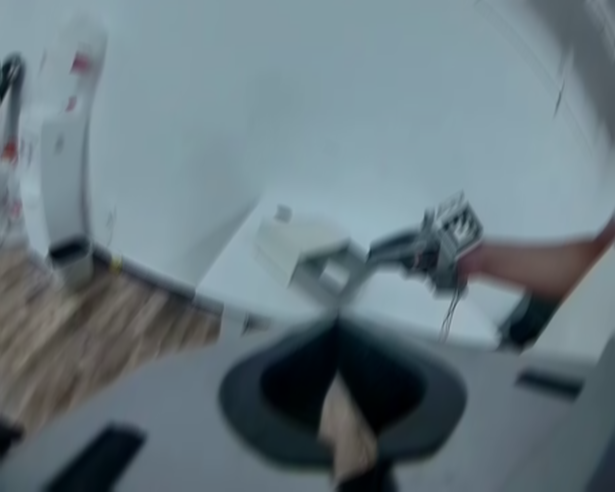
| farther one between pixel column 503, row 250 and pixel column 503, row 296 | Pixel column 503, row 296. |
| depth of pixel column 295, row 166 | 0.78 metres. |
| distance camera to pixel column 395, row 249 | 0.32 metres. |
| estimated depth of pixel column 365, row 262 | 0.57 metres. |
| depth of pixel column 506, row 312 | 1.36 metres. |
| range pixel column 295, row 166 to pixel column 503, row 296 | 1.87 metres. |
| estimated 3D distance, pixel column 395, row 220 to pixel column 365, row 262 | 0.44 metres. |
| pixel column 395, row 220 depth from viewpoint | 0.89 metres. |
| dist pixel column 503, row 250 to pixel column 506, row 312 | 2.00 metres. |
